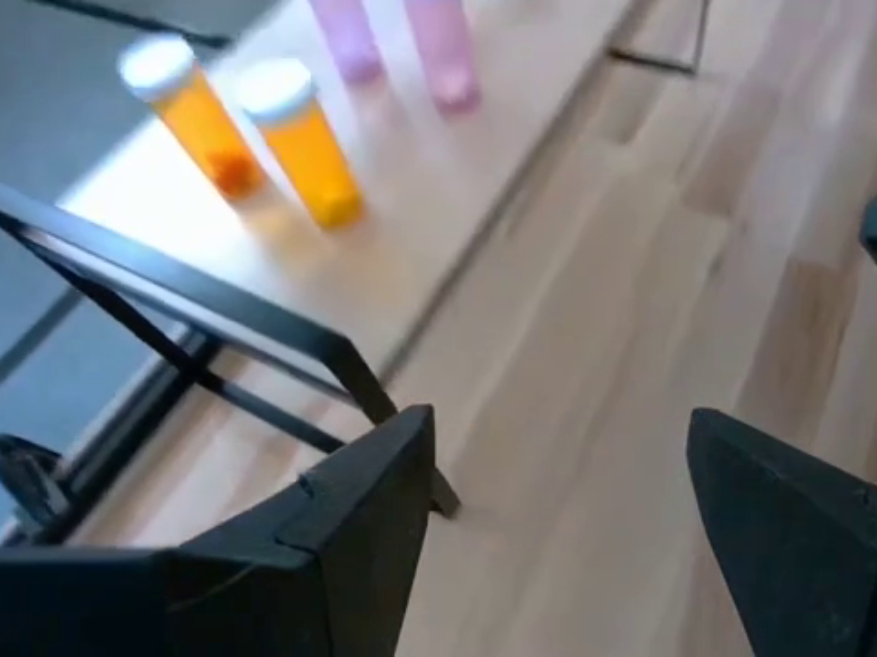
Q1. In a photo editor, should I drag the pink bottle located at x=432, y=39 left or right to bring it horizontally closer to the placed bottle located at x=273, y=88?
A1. left

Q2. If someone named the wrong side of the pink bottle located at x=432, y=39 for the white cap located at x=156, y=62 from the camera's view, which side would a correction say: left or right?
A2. left

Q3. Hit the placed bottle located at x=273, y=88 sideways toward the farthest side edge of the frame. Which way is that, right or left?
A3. right

